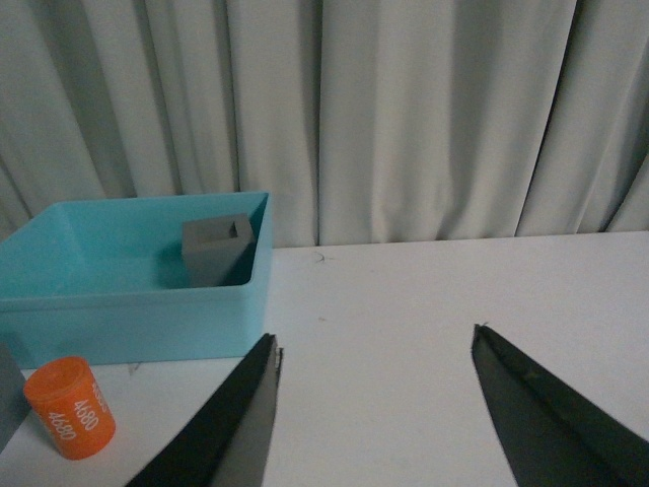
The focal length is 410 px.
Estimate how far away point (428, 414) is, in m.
0.388
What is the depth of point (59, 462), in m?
0.354
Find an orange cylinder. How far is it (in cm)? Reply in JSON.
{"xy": [62, 391], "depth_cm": 31.8}
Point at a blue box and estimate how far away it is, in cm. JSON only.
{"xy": [118, 271], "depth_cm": 60.8}
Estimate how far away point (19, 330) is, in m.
0.412
